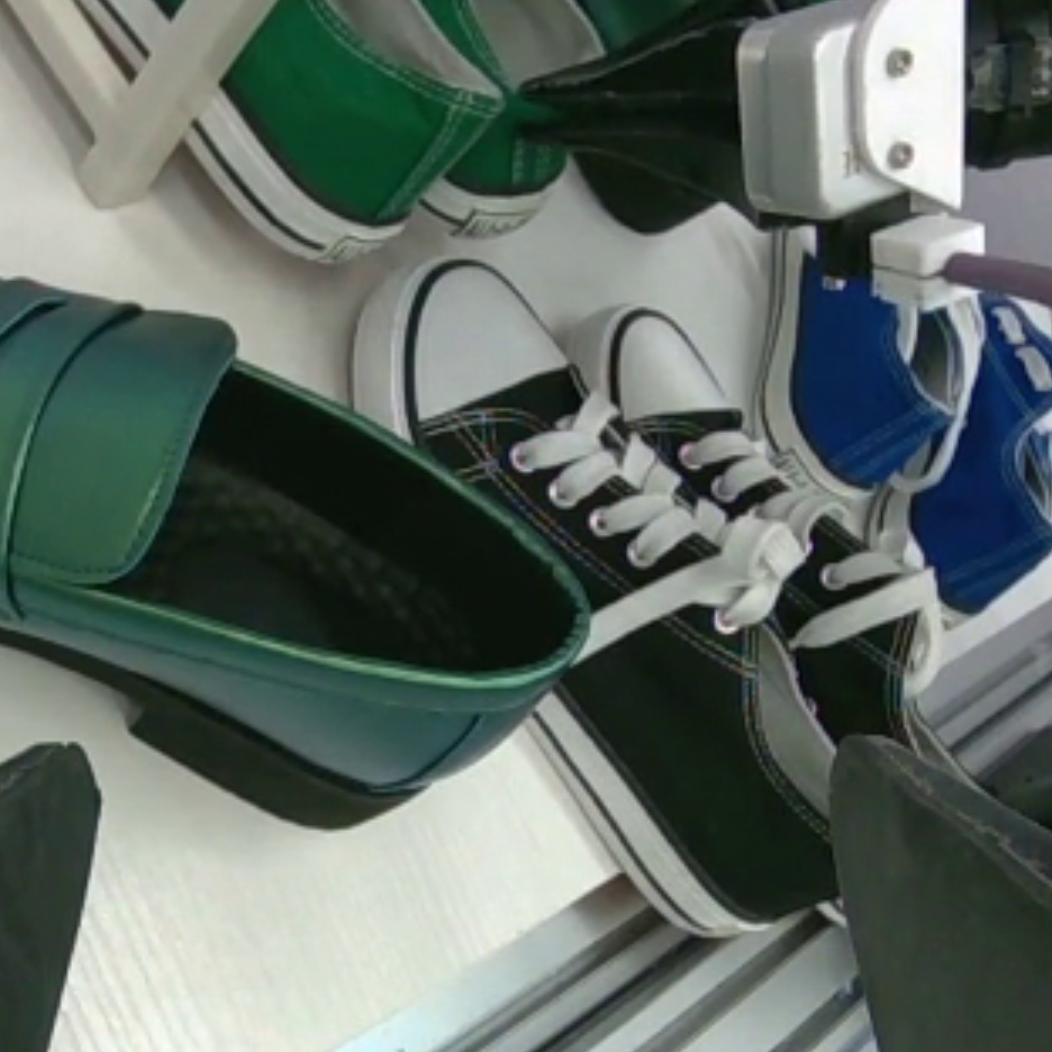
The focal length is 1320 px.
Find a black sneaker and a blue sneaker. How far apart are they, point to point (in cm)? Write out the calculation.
Black sneaker: pixel (689, 740), depth ≈ 41.9 cm
Blue sneaker: pixel (871, 382), depth ≈ 54.7 cm
Difference across the image ≈ 16.8 cm
Depth difference = 54.7 − 41.9 = 12.8 cm
Total distance = √(difference across the image² + depth difference²) = √(16.8² + 12.8²) = 21.1 cm
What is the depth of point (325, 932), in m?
0.38
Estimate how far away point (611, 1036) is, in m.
0.42
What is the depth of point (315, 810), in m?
0.37
